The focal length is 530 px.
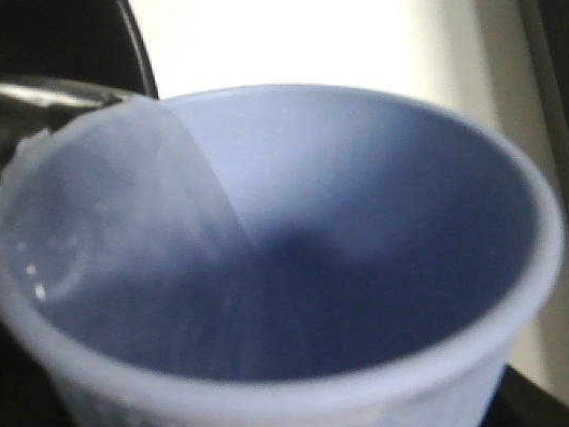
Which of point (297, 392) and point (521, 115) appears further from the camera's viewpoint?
point (521, 115)

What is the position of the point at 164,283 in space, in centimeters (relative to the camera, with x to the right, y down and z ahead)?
(-2.8, 1.6, 12.4)

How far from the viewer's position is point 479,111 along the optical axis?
0.344m

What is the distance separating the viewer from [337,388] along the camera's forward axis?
77mm

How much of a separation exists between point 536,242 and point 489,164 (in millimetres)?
20

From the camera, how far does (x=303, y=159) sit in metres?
0.130

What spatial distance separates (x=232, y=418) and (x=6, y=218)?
5.2 cm

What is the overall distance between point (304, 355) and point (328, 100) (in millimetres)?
70

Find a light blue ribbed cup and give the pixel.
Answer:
(281,295)

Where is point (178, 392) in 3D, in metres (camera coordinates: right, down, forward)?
(-0.017, 0.029, 0.086)

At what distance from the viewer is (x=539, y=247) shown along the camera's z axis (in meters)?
0.094

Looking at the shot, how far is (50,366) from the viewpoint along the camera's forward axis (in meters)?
0.075

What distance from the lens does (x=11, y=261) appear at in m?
0.084

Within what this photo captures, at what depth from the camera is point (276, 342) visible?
0.473 feet

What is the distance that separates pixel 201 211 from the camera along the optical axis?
0.130m

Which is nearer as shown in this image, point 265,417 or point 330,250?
point 265,417

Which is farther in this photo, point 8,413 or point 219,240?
point 219,240
